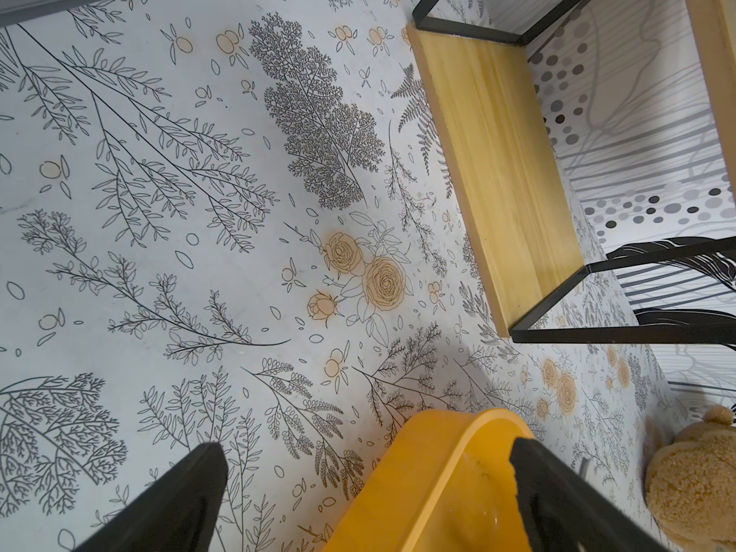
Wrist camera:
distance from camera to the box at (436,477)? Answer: It's 15.9 cm away.
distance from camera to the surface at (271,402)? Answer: It's 17.9 cm away.
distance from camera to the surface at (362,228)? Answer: It's 23.2 cm away.
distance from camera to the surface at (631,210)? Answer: It's 45.0 cm away.
